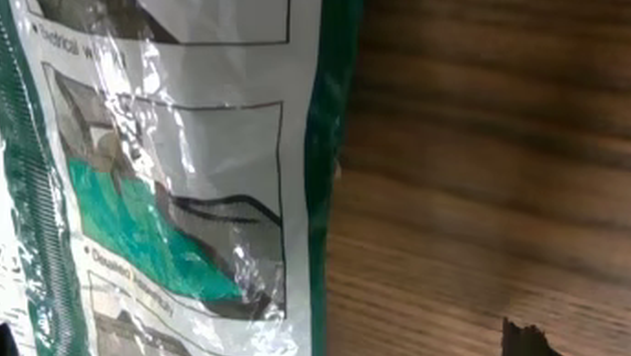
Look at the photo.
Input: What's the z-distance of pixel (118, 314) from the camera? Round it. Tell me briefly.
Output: In this image, the depth of pixel (118, 314) is roughly 12 cm.
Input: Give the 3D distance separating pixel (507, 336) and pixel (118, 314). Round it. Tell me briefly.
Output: The distance from pixel (507, 336) to pixel (118, 314) is 8 cm.
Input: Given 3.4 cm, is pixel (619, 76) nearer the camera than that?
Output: nope
